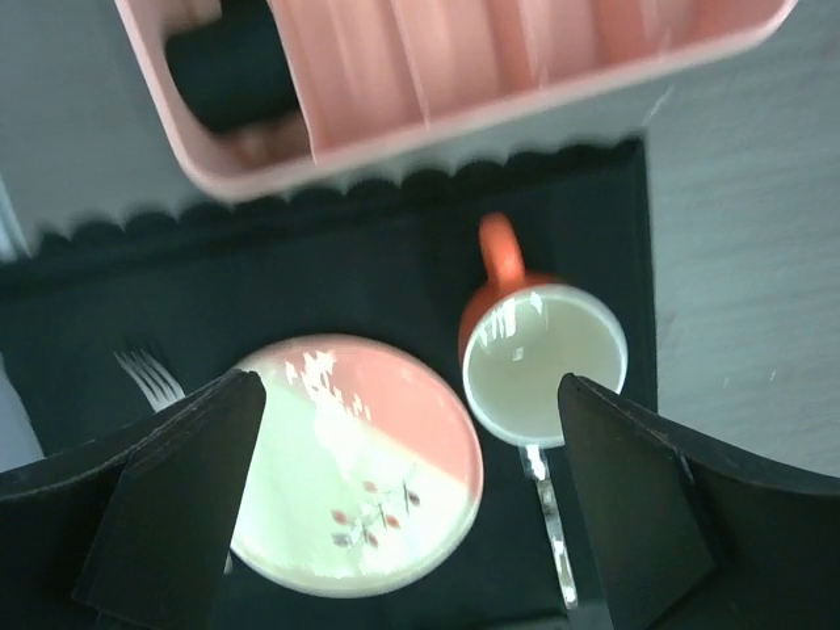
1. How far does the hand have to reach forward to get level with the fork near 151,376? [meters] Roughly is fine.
Approximately 0.12 meters.
